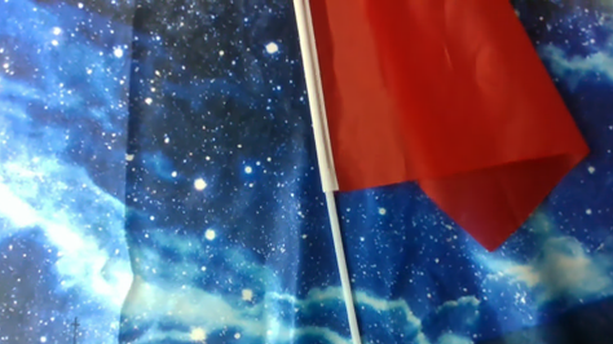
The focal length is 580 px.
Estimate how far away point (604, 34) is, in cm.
39.8
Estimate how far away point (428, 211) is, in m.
0.414
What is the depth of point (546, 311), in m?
0.405
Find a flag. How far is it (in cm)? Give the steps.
Position in the image: (450, 120)
Edges: (329, 124), (574, 124)
Span in the image = 574 - 329 = 245 px
Real span ≈ 16.7 cm
Distance from the camera = focal length * real span / span in the image = 580 * 16.7 / 245 = 39.5 cm
